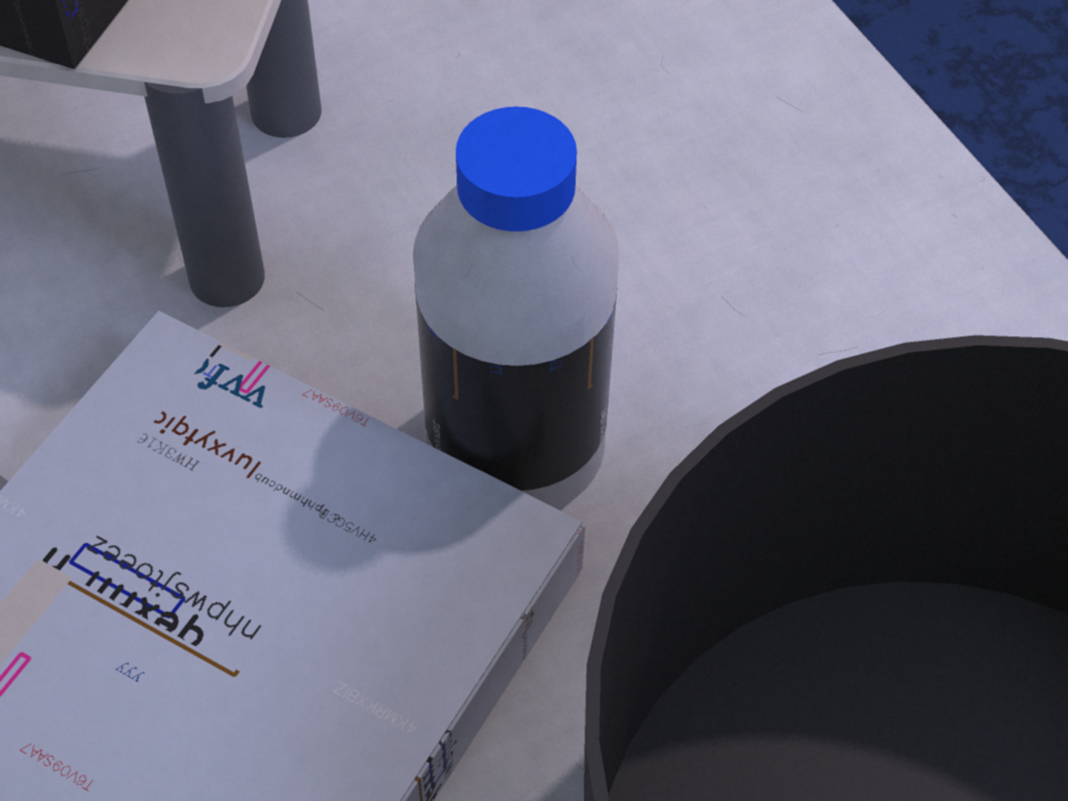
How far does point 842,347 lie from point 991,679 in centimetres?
12.2

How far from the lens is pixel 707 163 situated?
615 millimetres

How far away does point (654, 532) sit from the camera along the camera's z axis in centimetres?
40.5

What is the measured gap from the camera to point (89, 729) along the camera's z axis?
0.47 meters

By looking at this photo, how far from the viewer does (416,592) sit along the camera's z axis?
19.24 inches

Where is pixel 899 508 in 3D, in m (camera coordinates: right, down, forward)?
(0.099, 0.029, 0.483)

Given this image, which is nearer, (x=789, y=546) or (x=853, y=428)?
(x=853, y=428)

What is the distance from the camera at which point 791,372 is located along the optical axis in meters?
0.56

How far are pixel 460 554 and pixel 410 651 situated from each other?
0.105ft

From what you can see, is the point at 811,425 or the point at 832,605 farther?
the point at 832,605

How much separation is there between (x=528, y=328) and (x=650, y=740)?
4.69 inches

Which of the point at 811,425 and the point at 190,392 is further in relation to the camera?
the point at 190,392

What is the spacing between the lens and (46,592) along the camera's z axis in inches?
19.20

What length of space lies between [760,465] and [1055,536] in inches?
3.98

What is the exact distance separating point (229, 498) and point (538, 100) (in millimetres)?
203

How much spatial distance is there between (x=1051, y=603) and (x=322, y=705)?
20.8cm

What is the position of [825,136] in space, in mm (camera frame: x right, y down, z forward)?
(101, -92, 622)

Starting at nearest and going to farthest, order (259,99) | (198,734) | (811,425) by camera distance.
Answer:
(811,425), (198,734), (259,99)

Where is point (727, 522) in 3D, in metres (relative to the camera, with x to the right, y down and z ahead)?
(0.048, 0.031, 0.449)

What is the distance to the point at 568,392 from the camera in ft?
1.60

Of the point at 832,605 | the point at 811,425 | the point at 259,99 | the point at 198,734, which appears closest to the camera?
the point at 811,425

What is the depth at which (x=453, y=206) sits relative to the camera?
0.46m

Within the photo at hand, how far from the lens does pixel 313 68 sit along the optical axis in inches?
23.83
